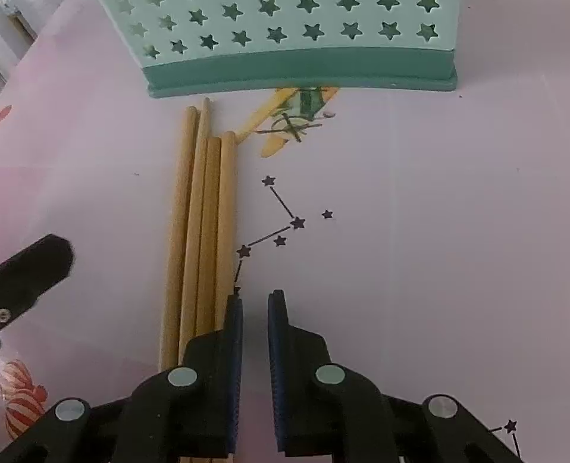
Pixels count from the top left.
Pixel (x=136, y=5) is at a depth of 14.9 centimeters.
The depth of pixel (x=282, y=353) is 8.9 centimeters.
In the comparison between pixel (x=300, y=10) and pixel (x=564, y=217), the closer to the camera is pixel (x=564, y=217).
